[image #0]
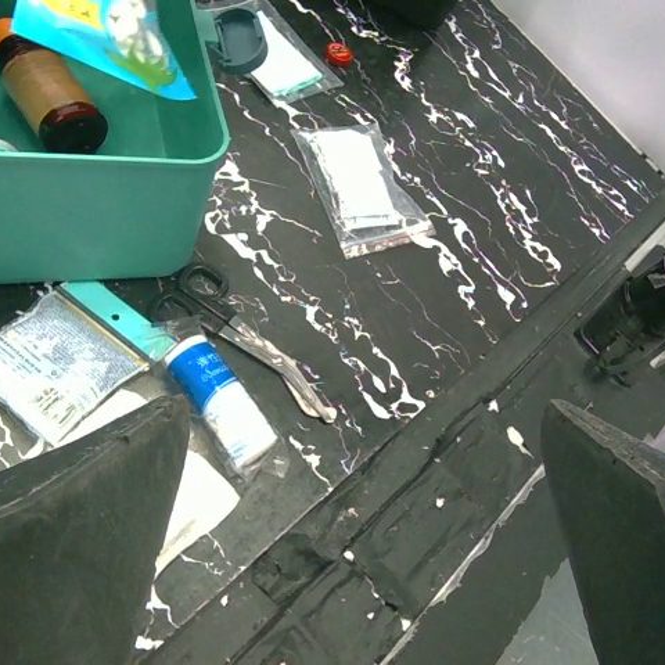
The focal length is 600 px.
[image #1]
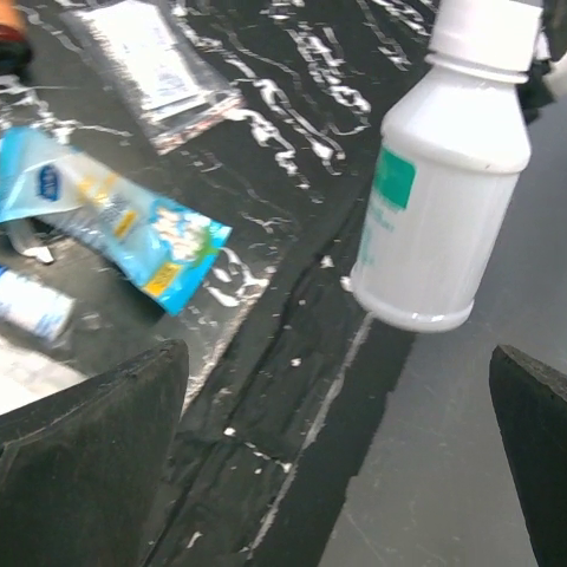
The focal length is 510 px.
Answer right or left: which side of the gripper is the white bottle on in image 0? left
